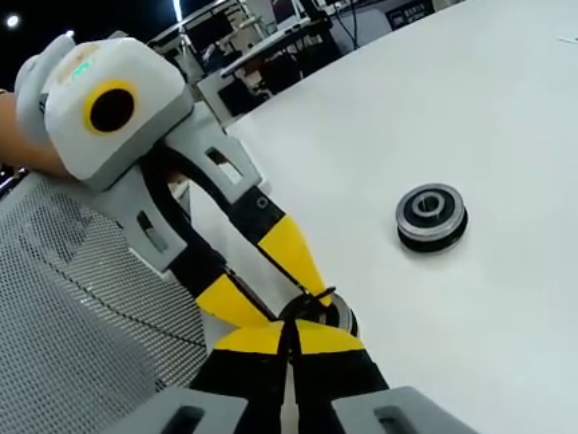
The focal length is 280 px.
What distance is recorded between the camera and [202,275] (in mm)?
127

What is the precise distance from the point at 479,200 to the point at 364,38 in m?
2.178

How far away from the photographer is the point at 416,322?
122 millimetres

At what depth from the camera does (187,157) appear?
0.459 ft

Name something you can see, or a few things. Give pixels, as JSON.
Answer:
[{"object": "thin rubber ring", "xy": [317, 296]}]

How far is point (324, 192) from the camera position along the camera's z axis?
23.8 cm

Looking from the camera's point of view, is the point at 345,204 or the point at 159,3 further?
the point at 159,3

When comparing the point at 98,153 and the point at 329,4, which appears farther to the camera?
the point at 329,4

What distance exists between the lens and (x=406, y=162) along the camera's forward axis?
211 mm

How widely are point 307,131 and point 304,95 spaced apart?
0.170 m

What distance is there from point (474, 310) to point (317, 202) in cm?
15.0

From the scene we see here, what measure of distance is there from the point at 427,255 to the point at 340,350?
89 mm

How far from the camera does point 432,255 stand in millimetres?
144

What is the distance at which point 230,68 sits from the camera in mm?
601

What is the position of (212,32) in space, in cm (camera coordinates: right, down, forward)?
(-93.5, -222.0, 282.9)

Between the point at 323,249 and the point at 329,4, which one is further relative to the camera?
the point at 329,4

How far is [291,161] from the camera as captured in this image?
0.311m

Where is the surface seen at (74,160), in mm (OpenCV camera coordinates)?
(-100, -24, 102)
